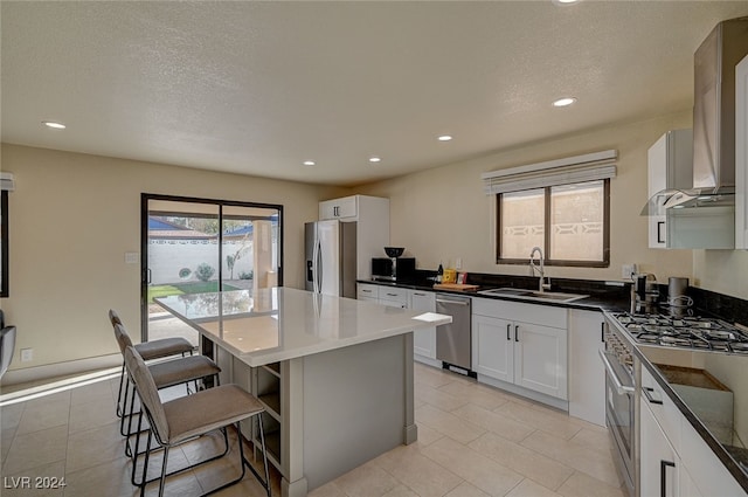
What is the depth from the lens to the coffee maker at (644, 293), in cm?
264.8
